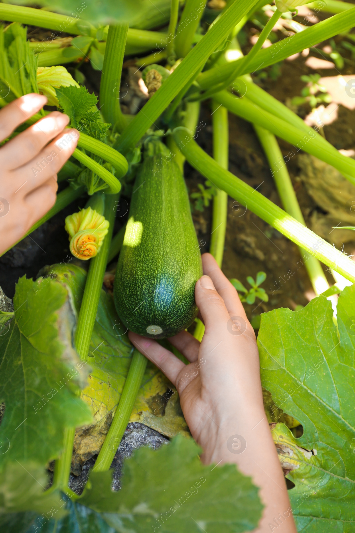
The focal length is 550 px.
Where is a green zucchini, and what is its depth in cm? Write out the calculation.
Pixel: (158, 251)
Endpoints: (155, 338), (162, 143)
Size in pixels = √((162 − 155)² + (338 − 143)²) = 195 px
Actual size ≈ 16.5 cm
Distance = focal length × actual size / size in pixels = 550 × 16.5 / 195 = 46.5 cm
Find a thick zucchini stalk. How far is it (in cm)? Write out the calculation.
Pixel: (87, 324)
Endpoints: (61, 489), (110, 194)
Size in pixels = √((110 − 61)² + (489 − 194)²) = 299 px
Actual size ≈ 23.7 cm
Distance = focal length × actual size / size in pixels = 550 × 23.7 / 299 = 43.6 cm
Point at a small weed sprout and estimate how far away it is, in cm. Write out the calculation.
Pixel: (253, 290)
Endpoints: (234, 288), (264, 289)
Size in pixels = √((264 − 234)² + (289 − 288)²) = 30 px
Actual size ≈ 3.1 cm
Distance = focal length × actual size / size in pixels = 550 × 3.1 / 30 = 56.8 cm
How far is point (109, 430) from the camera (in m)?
0.440
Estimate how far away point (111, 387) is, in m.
0.462
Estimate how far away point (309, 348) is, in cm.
42.4
